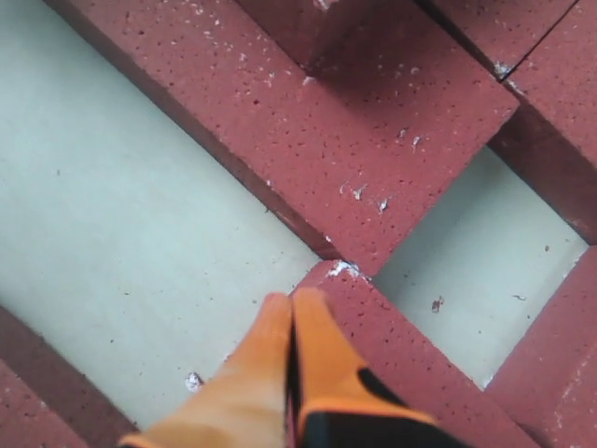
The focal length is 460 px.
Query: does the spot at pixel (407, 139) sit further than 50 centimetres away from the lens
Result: No
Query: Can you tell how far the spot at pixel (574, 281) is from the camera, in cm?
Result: 25.8 centimetres
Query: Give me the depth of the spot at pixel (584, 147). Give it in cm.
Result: 22.9 centimetres
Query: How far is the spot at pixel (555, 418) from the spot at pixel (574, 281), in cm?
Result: 8.4 centimetres
